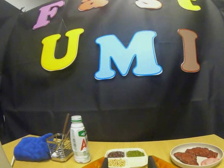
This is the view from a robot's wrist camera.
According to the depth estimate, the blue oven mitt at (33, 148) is 41.9cm from the camera.
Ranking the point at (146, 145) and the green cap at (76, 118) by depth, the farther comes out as the point at (146, 145).
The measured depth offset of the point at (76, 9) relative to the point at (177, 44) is 17.0cm.
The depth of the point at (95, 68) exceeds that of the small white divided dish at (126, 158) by 30.5cm.
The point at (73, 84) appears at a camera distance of 73.5cm.
